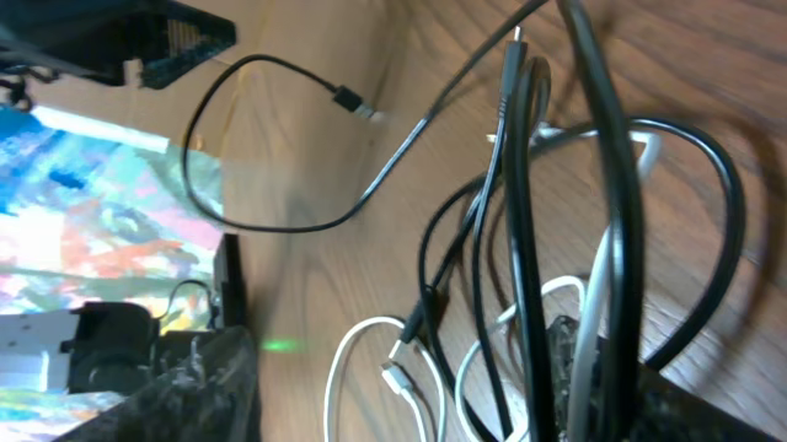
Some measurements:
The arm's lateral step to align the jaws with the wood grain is 10 centimeters right.
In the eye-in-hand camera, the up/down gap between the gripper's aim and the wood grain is 7 centimeters up.
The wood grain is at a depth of 14 centimeters.
